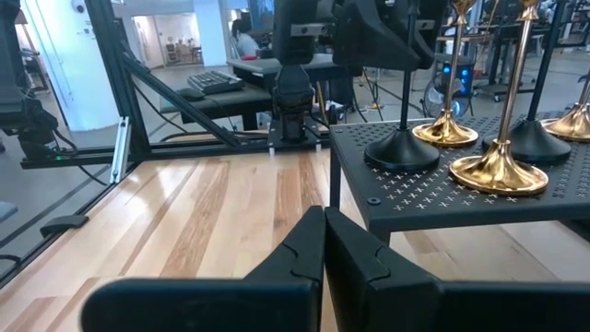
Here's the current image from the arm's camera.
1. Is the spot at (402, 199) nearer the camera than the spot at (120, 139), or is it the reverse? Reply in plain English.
From the camera's viewpoint, the closer of the spot at (402, 199) and the spot at (120, 139) is the spot at (402, 199).
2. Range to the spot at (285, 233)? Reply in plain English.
The distance from the camera to the spot at (285, 233) is 407 mm.
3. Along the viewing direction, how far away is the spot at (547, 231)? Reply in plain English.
The range from the camera to the spot at (547, 231) is 377 mm.
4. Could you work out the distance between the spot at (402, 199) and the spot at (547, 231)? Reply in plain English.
As the crow flies, the spot at (402, 199) to the spot at (547, 231) is 298 mm.
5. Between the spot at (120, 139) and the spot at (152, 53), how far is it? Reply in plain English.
distance from the spot at (152, 53) to the spot at (120, 139) is roughly 3545 mm
